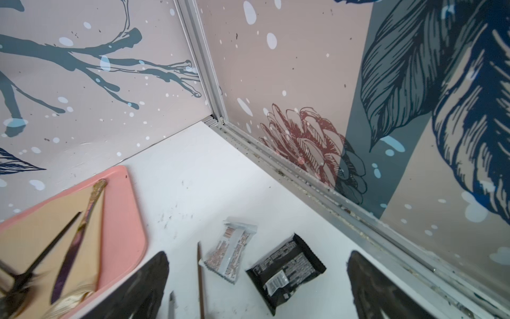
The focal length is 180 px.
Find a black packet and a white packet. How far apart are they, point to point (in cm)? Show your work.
Black packet: at (285, 269), depth ≈ 22.0 cm
White packet: at (232, 251), depth ≈ 24.4 cm
Difference in the image plane ≈ 7.0 cm
Depth difference = 24.4 - 22.0 = 2.4 cm
Distance = sqrt(difference in the image plane^2 + depth difference^2) = sqrt(7.0^2 + 2.4^2) = 7.4 cm
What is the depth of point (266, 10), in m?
0.287
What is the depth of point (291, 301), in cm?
21.4
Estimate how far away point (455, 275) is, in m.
0.232
